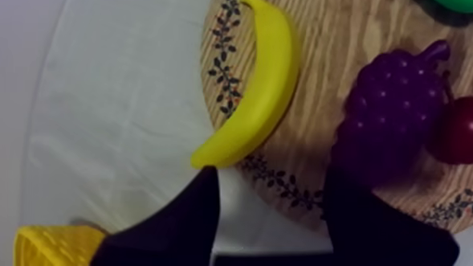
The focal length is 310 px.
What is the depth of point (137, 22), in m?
0.325
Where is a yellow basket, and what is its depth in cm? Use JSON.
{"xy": [49, 245], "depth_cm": 24.1}
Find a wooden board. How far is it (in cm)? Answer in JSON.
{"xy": [361, 16], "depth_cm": 24.9}
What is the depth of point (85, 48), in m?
0.353
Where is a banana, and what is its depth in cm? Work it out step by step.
Pixel: (246, 129)
Edges: (230, 164), (277, 9)
Apparent size = √((277 − 230)² + (164 − 9)²) = 162 px
Physical size ≈ 13.2 cm
Depth = focal length × physical size / apparent size = 310 × 13.2 / 162 = 25.3 cm
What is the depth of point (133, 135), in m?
0.325
